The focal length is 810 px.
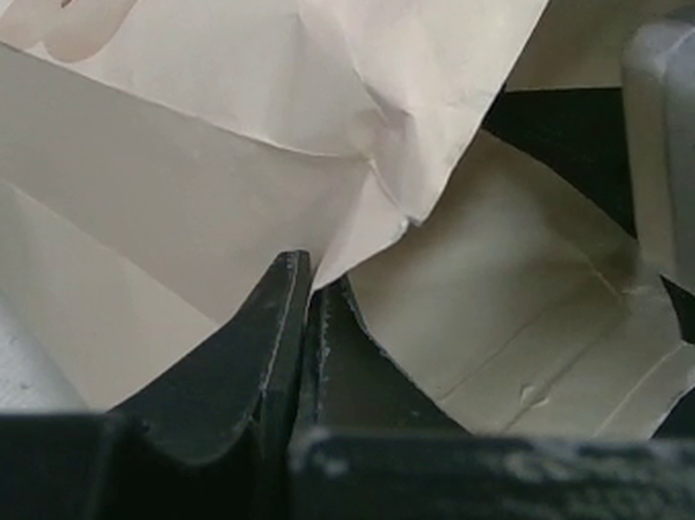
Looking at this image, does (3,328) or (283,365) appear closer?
(283,365)

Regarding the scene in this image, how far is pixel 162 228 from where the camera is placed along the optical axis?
0.171 meters

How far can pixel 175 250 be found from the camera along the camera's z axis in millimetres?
172

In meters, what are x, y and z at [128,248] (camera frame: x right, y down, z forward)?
(-0.051, -0.003, 0.186)

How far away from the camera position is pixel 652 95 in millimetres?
107

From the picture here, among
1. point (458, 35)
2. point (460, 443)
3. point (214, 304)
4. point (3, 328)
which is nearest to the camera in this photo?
point (460, 443)

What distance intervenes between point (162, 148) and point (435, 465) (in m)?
0.134

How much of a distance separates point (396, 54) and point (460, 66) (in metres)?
0.011

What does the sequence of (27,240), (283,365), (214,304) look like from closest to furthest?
1. (283,365)
2. (214,304)
3. (27,240)

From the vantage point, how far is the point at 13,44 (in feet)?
0.603

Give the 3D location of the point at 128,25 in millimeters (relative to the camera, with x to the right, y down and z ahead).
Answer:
(-46, -49, 163)

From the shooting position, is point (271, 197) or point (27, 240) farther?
point (27, 240)

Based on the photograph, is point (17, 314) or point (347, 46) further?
point (17, 314)

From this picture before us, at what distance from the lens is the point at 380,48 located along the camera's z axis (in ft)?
0.403

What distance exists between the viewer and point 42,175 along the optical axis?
20.2 cm

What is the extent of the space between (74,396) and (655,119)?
11.00 inches

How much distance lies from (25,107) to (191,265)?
64 mm

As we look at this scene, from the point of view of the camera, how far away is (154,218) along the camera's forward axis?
171 mm

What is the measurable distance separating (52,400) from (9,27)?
18.2 cm

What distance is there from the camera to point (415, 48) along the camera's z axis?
0.120 metres

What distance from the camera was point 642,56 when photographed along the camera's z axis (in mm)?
108

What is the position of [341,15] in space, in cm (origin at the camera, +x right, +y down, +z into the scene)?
(-0.1, -4.0, 12.9)
